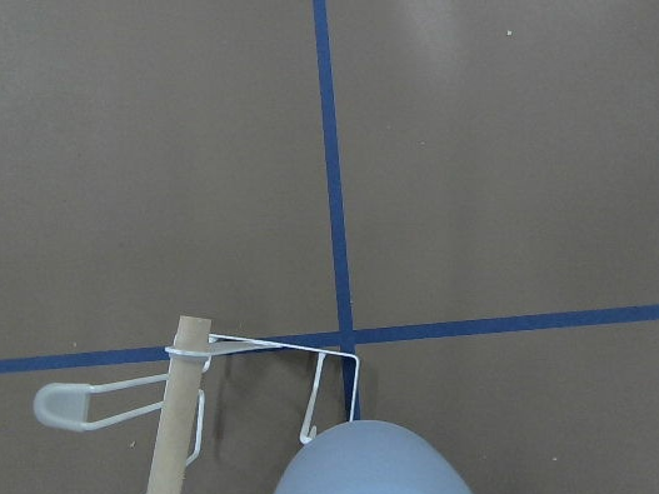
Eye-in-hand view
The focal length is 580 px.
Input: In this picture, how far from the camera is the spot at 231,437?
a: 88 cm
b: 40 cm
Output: b
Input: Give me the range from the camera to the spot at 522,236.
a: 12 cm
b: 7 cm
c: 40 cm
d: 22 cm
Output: c
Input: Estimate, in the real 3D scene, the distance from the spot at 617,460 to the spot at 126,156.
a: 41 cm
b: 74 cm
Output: a
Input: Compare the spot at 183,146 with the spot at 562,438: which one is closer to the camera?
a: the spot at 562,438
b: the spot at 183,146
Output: a
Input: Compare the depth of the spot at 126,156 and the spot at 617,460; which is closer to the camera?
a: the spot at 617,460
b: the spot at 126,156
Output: a
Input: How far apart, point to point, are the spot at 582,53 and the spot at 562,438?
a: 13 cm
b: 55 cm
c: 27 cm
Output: c
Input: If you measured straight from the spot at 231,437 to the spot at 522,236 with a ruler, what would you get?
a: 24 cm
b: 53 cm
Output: a
